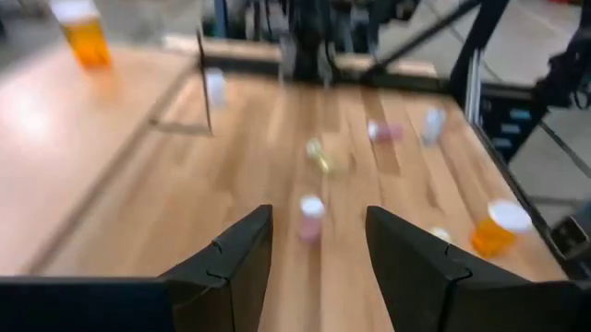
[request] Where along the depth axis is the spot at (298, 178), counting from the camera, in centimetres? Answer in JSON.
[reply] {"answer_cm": 46.9}
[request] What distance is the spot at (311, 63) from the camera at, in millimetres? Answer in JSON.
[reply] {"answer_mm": 688}
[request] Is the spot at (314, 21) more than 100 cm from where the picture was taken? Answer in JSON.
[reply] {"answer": false}
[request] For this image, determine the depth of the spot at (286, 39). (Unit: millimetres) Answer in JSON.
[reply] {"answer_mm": 681}
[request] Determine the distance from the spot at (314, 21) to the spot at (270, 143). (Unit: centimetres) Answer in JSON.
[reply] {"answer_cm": 29.2}
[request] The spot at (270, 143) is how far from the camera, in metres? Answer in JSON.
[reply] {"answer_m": 0.529}
